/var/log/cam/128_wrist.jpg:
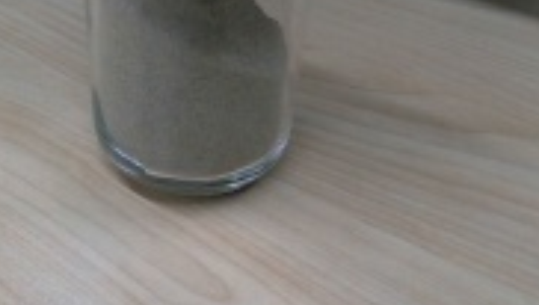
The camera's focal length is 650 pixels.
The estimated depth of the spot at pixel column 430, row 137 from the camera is 0.213 m.
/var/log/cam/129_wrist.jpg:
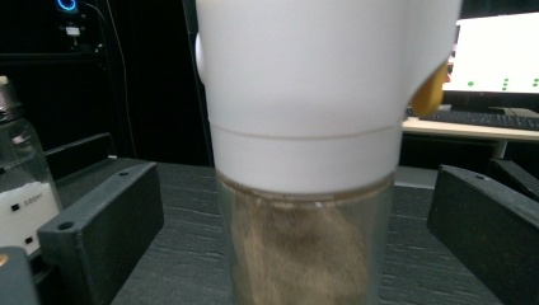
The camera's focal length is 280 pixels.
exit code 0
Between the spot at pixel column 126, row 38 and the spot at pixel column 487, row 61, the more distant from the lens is the spot at pixel column 487, row 61.
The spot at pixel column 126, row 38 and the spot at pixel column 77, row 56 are 0.202 m apart.
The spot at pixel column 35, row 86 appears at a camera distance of 0.927 m.
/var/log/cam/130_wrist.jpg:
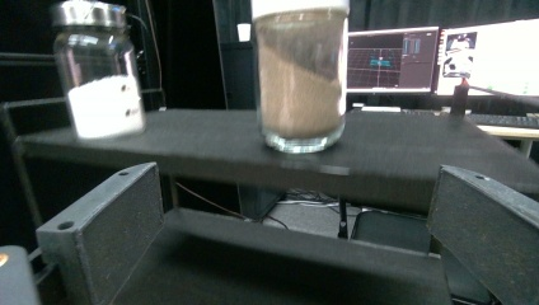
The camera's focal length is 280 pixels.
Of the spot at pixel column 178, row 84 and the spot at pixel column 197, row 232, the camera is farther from the spot at pixel column 178, row 84.
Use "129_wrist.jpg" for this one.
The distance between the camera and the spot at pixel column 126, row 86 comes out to 1.202 m.
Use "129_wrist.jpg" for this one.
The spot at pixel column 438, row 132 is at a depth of 1.319 m.
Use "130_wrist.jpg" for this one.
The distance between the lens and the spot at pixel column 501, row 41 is 1.474 m.
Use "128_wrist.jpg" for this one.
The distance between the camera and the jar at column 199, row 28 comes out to 0.144 m.
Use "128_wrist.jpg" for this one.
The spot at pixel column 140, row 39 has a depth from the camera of 0.146 m.
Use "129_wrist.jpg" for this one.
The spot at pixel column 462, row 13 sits 1.638 m from the camera.
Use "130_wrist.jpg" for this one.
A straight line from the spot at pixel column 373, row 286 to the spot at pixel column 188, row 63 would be 1.281 m long.
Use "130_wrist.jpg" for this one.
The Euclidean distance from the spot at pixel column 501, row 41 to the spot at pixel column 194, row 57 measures 1.632 m.
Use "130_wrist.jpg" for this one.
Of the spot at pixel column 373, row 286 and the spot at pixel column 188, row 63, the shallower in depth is the spot at pixel column 373, row 286.
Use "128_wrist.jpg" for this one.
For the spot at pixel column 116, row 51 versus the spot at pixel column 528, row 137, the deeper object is the spot at pixel column 528, row 137.
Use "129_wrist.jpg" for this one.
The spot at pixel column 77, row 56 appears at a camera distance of 1.043 m.
